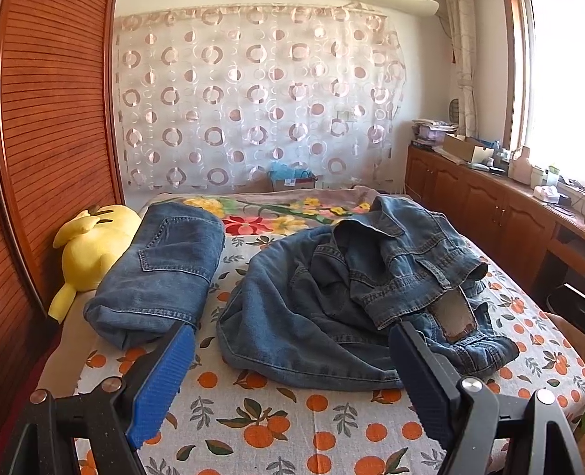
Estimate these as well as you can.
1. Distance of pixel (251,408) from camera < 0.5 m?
yes
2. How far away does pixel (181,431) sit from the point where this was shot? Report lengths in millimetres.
about 198 mm
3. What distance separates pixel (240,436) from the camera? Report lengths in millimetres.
about 204 mm
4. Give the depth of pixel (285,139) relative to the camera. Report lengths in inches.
about 80.8 in
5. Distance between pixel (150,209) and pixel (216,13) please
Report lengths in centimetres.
about 190.7 cm
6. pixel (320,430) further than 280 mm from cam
no
